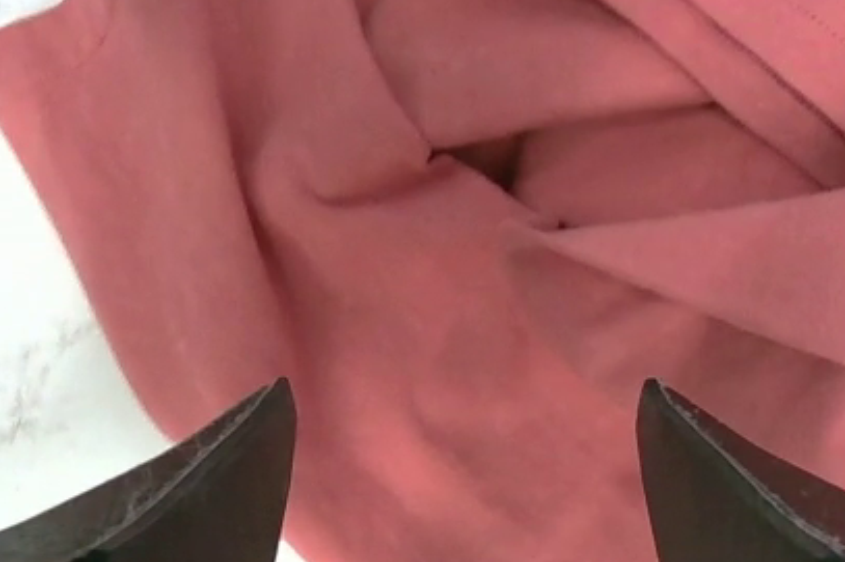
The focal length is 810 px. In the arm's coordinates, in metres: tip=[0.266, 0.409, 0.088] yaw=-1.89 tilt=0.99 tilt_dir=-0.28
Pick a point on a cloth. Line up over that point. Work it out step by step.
Cloth: at (466, 148)
Going straight down, the gripper lands at: (479, 402)
Error right in the image ≈ -0.002 m
Error up in the image ≈ 0.065 m
Image right, in the arm's axes = (cos(yaw), sin(yaw)) = (cos(-1.89), sin(-1.89)) = (-0.314, -0.949)
Image up, in the arm's axes = (-sin(yaw), cos(yaw)) = (0.949, -0.314)
Move = error right × image right + error up × image up = -0.002 × (-0.314, -0.949) + 0.065 × (0.949, -0.314) = (0.062, -0.019) m
Target = tip + move = (0.266, 0.409) + (0.062, -0.019) = (0.328, 0.390) m
Distance to move = √(0.062² + (-0.019)²) = 0.065 m
Already lined up (within 0.02 m)? 0.065 ≥ 0.02, so no
